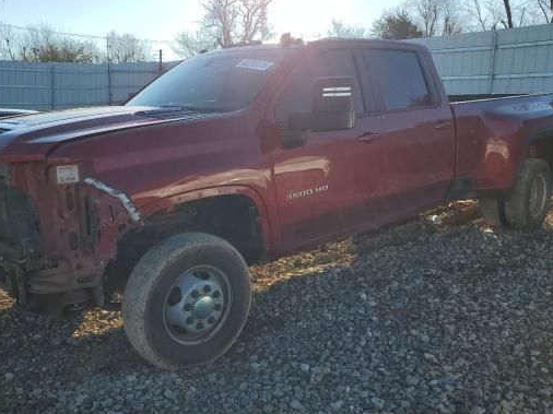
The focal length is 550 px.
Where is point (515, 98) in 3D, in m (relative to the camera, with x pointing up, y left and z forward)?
(1.12, -2.46, 5.78)

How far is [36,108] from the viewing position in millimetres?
23663

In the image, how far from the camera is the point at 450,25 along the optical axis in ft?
158

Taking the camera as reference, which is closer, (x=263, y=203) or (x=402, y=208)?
(x=263, y=203)

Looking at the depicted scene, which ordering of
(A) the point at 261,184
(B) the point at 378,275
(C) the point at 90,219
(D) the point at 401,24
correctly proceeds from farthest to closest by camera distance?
(D) the point at 401,24 > (B) the point at 378,275 > (A) the point at 261,184 > (C) the point at 90,219

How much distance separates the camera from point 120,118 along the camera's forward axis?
10.9 feet

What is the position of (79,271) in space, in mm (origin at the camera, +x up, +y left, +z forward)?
(-337, 1030, 2823)

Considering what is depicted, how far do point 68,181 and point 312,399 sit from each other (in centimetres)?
170

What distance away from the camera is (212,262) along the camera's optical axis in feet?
10.7

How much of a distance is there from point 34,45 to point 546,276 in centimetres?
4414

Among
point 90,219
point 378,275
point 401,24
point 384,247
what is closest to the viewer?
point 90,219

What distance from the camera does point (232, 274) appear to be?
11.0 ft

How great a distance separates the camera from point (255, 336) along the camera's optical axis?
11.9 feet

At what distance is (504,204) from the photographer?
19.4 feet

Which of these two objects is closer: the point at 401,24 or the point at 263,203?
the point at 263,203

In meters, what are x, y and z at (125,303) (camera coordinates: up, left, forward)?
(-0.54, 0.84, 3.03)

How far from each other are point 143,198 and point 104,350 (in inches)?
45.9

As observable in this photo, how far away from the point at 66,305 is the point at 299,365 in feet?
4.51

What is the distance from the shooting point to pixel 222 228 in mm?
3768

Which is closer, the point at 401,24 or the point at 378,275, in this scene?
the point at 378,275

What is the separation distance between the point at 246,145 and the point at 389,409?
5.62ft

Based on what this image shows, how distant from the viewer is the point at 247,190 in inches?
135

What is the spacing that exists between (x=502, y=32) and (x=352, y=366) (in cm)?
1611
